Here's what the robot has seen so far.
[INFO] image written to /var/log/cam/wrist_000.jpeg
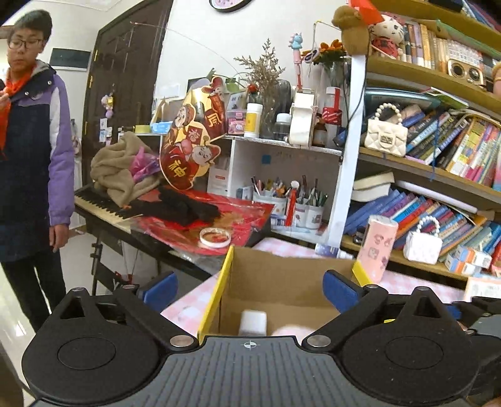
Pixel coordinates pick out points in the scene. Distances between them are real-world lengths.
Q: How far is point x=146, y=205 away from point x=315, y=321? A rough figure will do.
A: Approx. 64 cm
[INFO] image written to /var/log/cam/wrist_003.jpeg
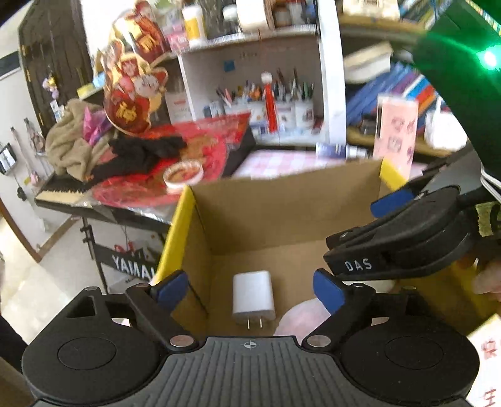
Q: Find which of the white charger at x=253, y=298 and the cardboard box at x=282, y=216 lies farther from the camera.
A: The cardboard box
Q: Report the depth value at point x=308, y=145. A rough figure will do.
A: Approx. 59 cm
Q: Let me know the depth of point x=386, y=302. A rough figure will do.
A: Approx. 8 cm
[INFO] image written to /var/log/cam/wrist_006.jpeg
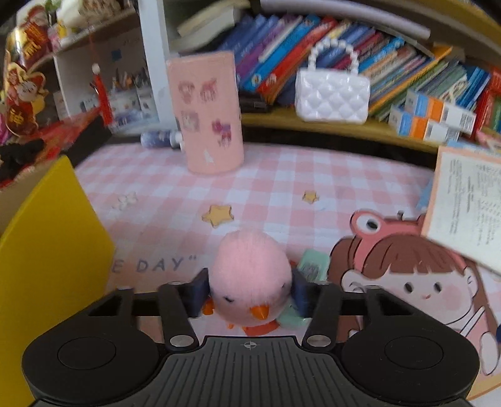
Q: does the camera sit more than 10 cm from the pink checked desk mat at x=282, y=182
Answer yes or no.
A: Yes
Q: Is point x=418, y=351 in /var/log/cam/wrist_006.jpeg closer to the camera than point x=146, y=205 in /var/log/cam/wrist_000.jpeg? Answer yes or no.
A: Yes
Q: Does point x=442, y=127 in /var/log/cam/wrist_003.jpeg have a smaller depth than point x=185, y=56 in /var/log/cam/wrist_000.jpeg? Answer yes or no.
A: Yes
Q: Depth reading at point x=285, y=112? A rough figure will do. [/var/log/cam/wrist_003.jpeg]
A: Approx. 64 cm
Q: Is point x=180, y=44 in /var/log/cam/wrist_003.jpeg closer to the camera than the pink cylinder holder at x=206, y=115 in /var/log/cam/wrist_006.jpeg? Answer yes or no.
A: No
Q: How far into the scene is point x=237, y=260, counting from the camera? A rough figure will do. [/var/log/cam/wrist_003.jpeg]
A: Approx. 31 cm
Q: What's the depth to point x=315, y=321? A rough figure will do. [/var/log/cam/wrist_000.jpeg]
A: Approx. 40 cm
